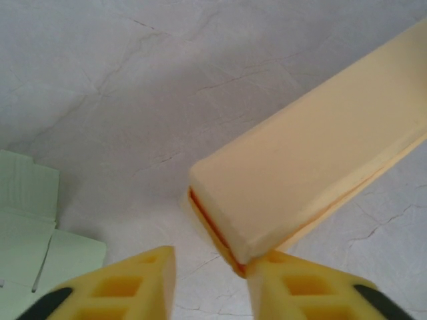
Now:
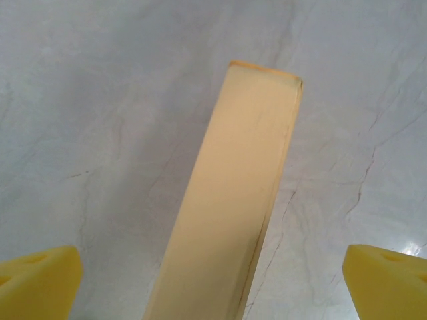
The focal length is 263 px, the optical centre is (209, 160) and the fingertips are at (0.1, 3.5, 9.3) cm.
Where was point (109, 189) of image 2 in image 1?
[163, 59]
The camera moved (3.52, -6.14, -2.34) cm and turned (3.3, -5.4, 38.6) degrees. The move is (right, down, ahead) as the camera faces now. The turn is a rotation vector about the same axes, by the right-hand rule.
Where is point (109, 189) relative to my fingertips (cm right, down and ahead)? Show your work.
In image 1: (163, 59)
Lens distortion: small
With the camera's turn undone = (163, 59) rotated by (-3.3, 5.4, -38.6) degrees = (141, 118)
Disparity in y = 118 - 189 = -71 px
Pixels from centre = 118 - 160 = -42 px
Depth = (focal length · move down - pixels from centre · move ahead) / disparity = (263 · (-6.14) - (-42) · (-2.34)) / (-71) = (-1614.82 - 98.28) / (-71) = -1713.1 / (-71) = 24.1 cm
Right of the camera = (x - centre x) · depth / focal length = (109 - 209) · 24.1 / 263 = -9.2 cm
Down from the camera = (y - centre y) · depth / focal length = (189 - 160) · 24.1 / 263 = 2.7 cm
From the fingertips = (right, down, depth) - fingertips = (-9.2, 2.7, 24.1) - (0.1, 3.5, 9.3) = (-9.3, -0.8, 14.8) cm
Between the fingers? no
